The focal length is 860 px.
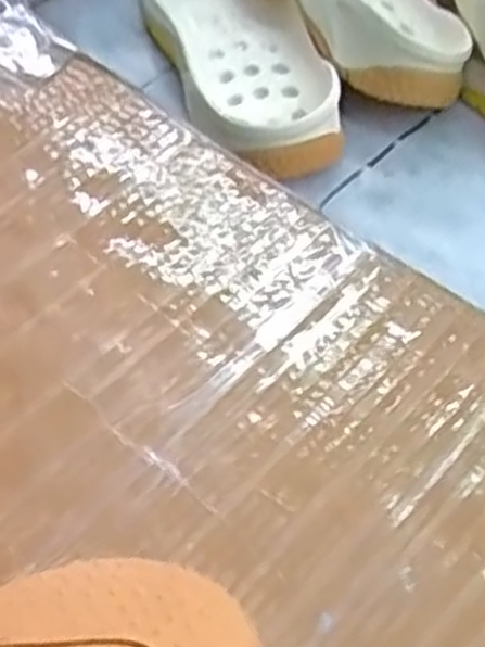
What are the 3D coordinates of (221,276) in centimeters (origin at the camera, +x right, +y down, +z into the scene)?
(-0.9, -1.9, 38.3)

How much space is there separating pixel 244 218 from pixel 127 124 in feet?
0.26

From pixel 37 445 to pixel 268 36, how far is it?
0.968 ft

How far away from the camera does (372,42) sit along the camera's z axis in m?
0.47

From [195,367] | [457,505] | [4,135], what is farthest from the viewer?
[4,135]

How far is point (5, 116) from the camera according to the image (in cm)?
44.1

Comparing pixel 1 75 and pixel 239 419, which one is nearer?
pixel 239 419

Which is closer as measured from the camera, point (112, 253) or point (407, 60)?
point (112, 253)

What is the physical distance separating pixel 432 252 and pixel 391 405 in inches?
4.77

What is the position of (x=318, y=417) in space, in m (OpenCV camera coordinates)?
(0.030, 0.038, 0.343)

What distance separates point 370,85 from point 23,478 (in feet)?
0.91

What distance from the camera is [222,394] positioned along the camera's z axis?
0.35 meters

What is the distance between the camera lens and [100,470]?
0.33m

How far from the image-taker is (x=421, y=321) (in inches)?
14.64

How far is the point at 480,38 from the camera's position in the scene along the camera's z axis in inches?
18.66

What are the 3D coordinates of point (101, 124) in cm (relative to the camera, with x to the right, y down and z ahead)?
(-6.8, -9.3, 43.3)

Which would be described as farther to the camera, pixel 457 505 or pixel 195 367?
pixel 195 367

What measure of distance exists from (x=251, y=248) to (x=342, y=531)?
138mm

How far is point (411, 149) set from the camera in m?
0.48

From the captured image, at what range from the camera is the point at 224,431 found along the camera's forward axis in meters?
0.34

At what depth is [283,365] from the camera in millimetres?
355

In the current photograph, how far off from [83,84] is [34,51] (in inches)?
1.35

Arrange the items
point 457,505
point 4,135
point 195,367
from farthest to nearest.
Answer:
1. point 4,135
2. point 195,367
3. point 457,505
